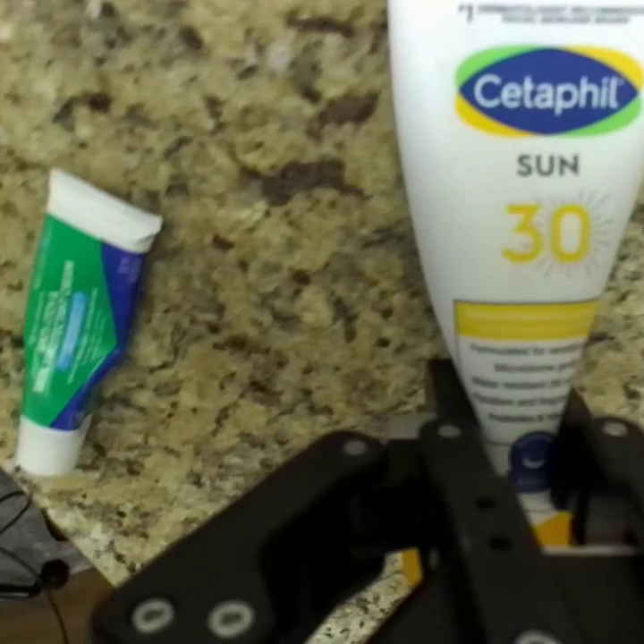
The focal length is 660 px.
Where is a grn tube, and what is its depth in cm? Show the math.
Location: (98, 233)
Edges: (26, 318), (128, 336)
Apparent size = √((128 - 26)² + (336 - 318)²) = 104 px
True size ≈ 3.4 cm
Depth = focal length × true size / apparent size = 660 × 3.4 / 104 = 21.6 cm
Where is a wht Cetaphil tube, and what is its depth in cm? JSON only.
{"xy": [532, 81], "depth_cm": 12.4}
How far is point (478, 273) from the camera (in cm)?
13.7
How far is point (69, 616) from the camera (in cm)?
171.1
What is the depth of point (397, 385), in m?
0.239
